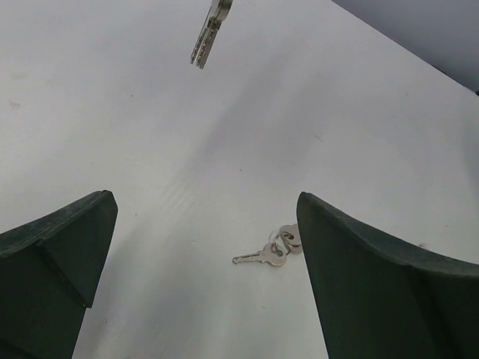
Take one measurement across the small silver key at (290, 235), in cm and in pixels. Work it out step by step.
Physical size ≈ 2.2 cm
Opposite edges: (288, 225), (293, 252)
Size in the image = √((293 − 288)² + (252 − 225)²) = 27 px
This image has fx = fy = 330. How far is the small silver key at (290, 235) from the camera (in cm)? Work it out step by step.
Depth = focal length × physical size / size in the image = 330 × 2.2 / 27 = 26.9 cm
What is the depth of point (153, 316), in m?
0.209
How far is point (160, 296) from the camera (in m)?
0.216
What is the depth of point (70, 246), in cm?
10.5
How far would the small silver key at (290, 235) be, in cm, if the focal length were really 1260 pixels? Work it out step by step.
Depth = focal length × physical size / size in the image = 1260 × 2.2 / 27 = 102.7 cm
